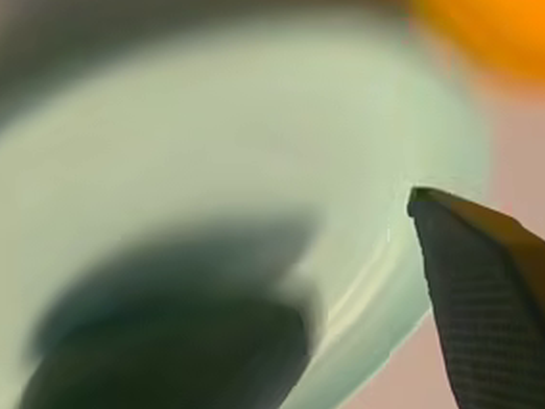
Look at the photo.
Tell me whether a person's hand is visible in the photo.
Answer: No, there is no person's hand visible.
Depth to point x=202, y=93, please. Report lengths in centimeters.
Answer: 17.5 cm
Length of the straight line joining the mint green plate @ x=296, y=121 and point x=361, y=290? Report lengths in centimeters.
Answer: 8.3 cm
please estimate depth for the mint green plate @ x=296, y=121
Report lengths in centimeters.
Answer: 19.5 cm
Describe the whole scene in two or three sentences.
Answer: A pale green, rounded dish-like object fills most of the view, resting on a pinkish surface. A dark, blurry shape and its shadow are at the lower left, and a dark, ridged, pointed gripper finger comes in from the right. A blurry bright orange object is partly visible in the top right corner.
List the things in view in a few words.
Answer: Pale green dish, gripper fingers, blurry orange object, pinkish surface.
